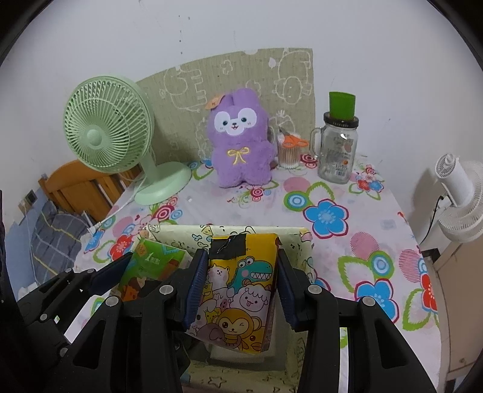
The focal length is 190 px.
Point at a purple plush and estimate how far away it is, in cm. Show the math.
Position in the image: (242, 156)
Endpoints: (211, 143), (267, 134)
Apparent span = √((267 - 211)² + (143 - 134)²) = 57 px
Physical span ≈ 11.8 cm
Depth = focal length · physical span / apparent span = 190 · 11.8 / 57 = 39.3 cm
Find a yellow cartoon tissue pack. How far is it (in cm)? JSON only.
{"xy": [235, 310], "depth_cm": 9.3}
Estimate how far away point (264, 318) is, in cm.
8.6
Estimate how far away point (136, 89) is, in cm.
23.0
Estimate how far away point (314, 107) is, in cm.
38.2
